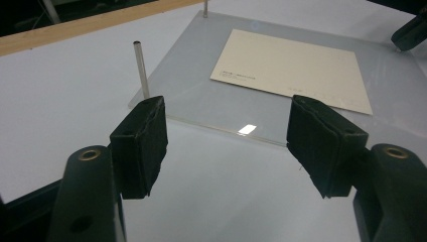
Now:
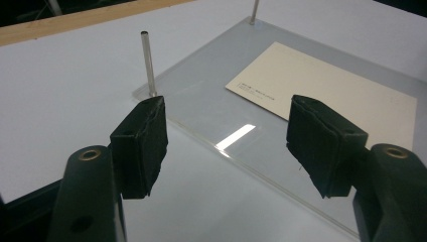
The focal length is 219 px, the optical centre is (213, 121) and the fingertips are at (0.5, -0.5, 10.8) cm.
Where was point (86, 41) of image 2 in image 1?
[80, 50]
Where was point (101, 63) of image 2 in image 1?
[95, 71]
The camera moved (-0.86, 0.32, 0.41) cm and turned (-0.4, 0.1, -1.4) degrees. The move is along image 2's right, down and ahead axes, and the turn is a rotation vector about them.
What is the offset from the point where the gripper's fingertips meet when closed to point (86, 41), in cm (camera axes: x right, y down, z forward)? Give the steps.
In image 1: (80, 50)
Lens distortion: small
With the camera's turn undone = (80, 50) rotated by (0.4, -0.1, 1.4) degrees = (81, 45)
Disparity in x = 81 - 86 = -5 px, too small to triangulate
Estimated depth: about 28.5 cm
Right of the camera: about -16.8 cm
Down from the camera: about -10.4 cm
From the fingertips = (right, down, depth) - fingertips = (-16.8, -10.4, 28.5) - (0.5, -0.5, 10.8) = (-17.3, -9.9, 17.7) cm
Between the fingers? no
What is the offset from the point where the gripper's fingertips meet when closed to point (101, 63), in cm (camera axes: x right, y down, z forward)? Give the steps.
In image 1: (95, 71)
Lens distortion: small
With the camera's turn undone = (95, 71) rotated by (0.4, -0.1, 1.4) degrees = (96, 66)
Disparity in x = 96 - 101 = -5 px, too small to triangulate
Estimated depth: about 25.9 cm
Right of the camera: about -13.4 cm
Down from the camera: about -6.9 cm
From the fingertips = (right, down, depth) - fingertips = (-13.4, -6.9, 25.9) - (0.5, -0.5, 10.8) = (-13.9, -6.4, 15.1) cm
Between the fingers? no
